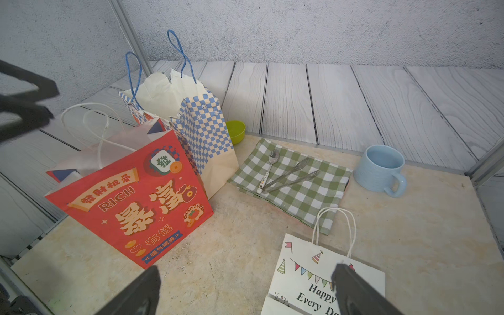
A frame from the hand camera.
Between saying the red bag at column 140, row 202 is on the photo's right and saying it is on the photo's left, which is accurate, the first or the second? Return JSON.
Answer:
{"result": "the second"}
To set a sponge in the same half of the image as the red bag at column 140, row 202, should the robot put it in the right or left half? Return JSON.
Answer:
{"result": "left"}
